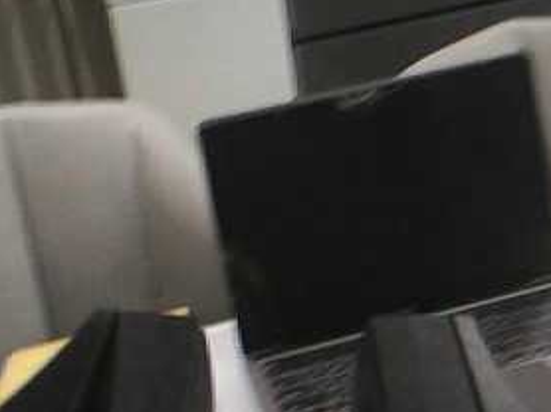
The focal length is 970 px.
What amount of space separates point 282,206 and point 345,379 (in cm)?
15.1

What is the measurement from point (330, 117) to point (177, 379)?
719 millimetres

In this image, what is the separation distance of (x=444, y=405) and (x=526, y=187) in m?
0.789

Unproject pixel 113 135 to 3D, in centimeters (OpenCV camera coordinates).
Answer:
(-19.2, -8.4, 115.3)

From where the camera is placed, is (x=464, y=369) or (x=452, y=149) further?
(x=452, y=149)

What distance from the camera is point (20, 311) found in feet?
3.759

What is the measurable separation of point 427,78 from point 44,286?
566 millimetres

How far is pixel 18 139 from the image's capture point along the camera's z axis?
45.43 inches

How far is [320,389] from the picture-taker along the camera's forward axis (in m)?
0.770

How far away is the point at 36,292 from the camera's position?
3.801 feet

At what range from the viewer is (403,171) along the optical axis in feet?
2.734

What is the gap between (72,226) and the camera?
1.147 meters

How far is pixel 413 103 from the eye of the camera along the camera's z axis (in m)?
0.826

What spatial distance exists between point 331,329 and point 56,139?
47.4cm

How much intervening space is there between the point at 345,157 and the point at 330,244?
76 millimetres

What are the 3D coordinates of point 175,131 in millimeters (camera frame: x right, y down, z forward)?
(-121, -90, 1176)

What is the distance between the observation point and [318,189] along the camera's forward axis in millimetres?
821

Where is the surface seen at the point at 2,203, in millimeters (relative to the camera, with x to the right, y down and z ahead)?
(-318, -4, 1142)

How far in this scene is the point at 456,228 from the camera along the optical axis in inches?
33.49
